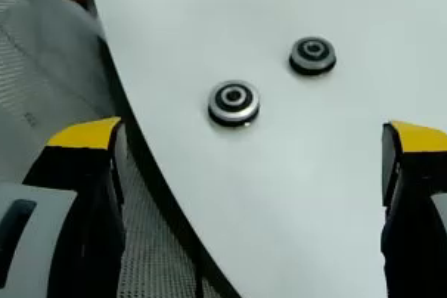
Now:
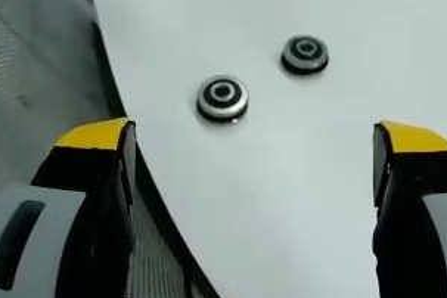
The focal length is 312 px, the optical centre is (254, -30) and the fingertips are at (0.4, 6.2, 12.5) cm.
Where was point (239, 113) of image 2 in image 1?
[251, 117]
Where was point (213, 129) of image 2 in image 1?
[225, 133]
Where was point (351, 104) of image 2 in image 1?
[359, 102]
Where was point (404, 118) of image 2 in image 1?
[413, 119]
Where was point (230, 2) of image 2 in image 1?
[234, 8]
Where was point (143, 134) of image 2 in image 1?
[157, 143]
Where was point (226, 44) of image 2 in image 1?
[233, 50]
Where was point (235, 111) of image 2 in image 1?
[246, 115]
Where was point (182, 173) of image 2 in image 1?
[196, 179]
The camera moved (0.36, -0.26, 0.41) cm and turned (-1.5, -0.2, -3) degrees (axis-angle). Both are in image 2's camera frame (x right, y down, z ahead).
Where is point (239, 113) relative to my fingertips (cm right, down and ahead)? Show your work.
In image 1: (251, 117)
Lens distortion: too large to triangulate
Estimated depth ≈ 22.9 cm
Right of the camera ≈ -1.2 cm
Down from the camera ≈ 11.3 cm
Offset = (right, down, depth) - fingertips = (-1.2, 11.3, 22.9) - (0.4, 6.2, 12.5) = (-1.6, 5.1, 10.4) cm
Between the fingers? no
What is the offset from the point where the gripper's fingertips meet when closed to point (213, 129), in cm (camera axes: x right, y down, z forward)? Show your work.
In image 1: (225, 133)
Lens distortion: too large to triangulate
Estimated depth ≈ 22.7 cm
Right of the camera ≈ -3.3 cm
Down from the camera ≈ 12.7 cm
Offset = (right, down, depth) - fingertips = (-3.3, 12.7, 22.7) - (0.4, 6.2, 12.5) = (-3.7, 6.5, 10.2) cm
Between the fingers? no
